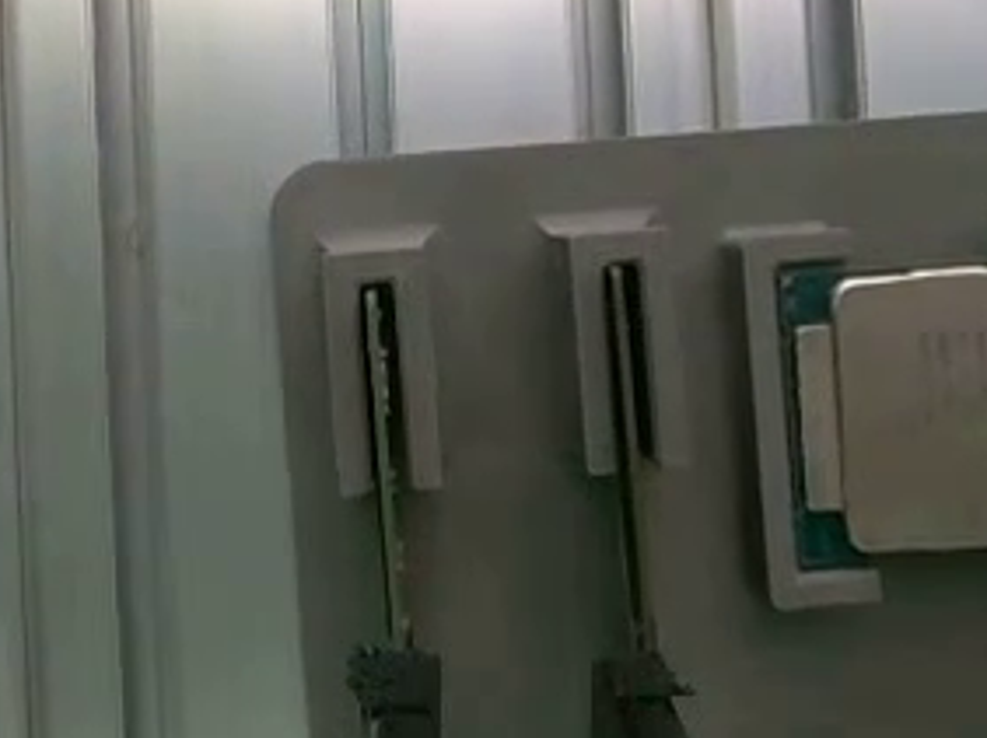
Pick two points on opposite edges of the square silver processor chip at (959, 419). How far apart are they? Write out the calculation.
Physical size ≈ 4.3 cm
Endpoints: (950, 272), (968, 548)
Size in the image = √((968 - 950)² + (548 - 272)²) = 277 px
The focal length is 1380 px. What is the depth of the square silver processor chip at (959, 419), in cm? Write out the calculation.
Depth = focal length × physical size / size in the image = 1380 × 4.3 / 277 = 21.4 cm
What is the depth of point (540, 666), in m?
0.22
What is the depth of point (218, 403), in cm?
22.6
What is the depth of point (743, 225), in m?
0.23
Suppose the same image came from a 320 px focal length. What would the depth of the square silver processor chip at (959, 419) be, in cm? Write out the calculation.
Depth = focal length × physical size / size in the image = 320 × 4.3 / 277 = 5.0 cm
